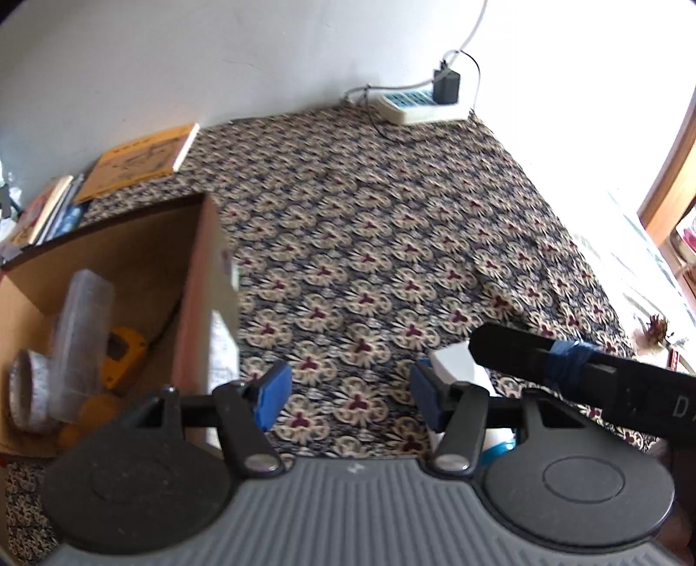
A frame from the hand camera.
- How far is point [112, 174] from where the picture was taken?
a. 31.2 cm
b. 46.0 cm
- b
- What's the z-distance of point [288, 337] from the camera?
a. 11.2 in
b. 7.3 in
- a
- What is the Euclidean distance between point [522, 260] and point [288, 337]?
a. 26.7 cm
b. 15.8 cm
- a
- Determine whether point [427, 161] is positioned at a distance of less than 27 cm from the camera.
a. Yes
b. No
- b
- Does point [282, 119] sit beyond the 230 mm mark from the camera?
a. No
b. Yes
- b
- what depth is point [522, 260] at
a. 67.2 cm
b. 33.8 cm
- b
